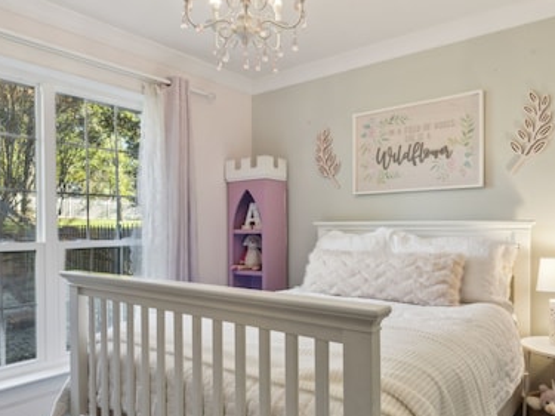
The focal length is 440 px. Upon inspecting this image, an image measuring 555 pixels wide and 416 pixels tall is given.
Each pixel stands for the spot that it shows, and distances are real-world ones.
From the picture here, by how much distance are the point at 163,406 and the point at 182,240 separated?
160cm

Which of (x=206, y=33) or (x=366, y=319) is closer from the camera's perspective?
(x=366, y=319)

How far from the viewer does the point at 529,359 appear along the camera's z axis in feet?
7.94

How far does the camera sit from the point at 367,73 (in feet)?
10.3

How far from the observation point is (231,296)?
1.28m

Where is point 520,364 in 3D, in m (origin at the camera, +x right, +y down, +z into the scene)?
(1.16, 0.75, 2.11)

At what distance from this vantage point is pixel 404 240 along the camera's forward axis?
2724 millimetres

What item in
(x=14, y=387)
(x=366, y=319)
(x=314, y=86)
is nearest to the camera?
(x=366, y=319)

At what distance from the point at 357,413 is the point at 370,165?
7.50 ft

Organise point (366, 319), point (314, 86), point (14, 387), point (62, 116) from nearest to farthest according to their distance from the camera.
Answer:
point (366, 319), point (14, 387), point (62, 116), point (314, 86)

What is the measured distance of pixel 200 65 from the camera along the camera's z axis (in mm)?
3326

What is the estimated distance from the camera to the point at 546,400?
2.15 metres

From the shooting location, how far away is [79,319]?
1844 millimetres

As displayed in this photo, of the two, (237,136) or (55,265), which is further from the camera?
(237,136)

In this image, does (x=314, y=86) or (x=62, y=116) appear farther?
(x=314, y=86)

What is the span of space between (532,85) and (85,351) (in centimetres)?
266

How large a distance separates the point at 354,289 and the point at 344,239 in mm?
522

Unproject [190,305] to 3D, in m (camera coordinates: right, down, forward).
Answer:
(-0.28, 0.32, 1.43)

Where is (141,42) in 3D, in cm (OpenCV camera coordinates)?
(-89, -108, 293)

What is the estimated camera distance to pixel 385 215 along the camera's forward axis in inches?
120

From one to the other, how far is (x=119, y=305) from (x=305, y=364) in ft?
2.64

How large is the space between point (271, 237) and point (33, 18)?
2.02 metres

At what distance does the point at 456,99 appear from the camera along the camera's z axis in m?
2.76
